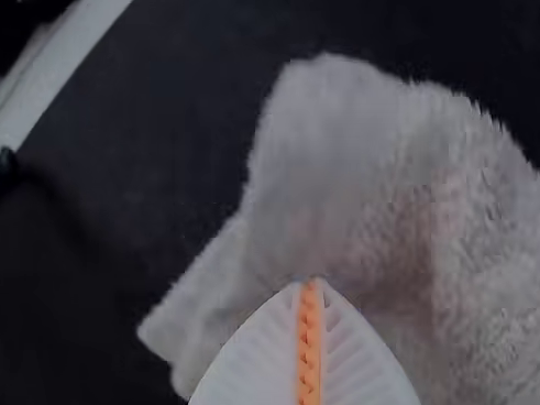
<question>How far from the camera would you say the spot at pixel (465,96) is?</question>
<answer>0.170 meters</answer>
<question>Q: distance between the spot at pixel (465,96) and the spot at pixel (288,63)?</question>
<answer>0.088 meters</answer>
<question>Is the spot at pixel (536,148) farther from the camera than the spot at pixel (288,63), or is it the other way around?</question>
<answer>The spot at pixel (288,63)</answer>
<question>Estimate the camera's range to the spot at pixel (34,172).</question>
<answer>0.399 meters</answer>
<question>What's the camera depth reading for the spot at pixel (507,150)?</question>
<answer>0.135 meters</answer>
<question>As seen in the photo, which lies farther from the camera: the spot at pixel (272,44) or the spot at pixel (55,96)?</question>
<answer>The spot at pixel (55,96)</answer>
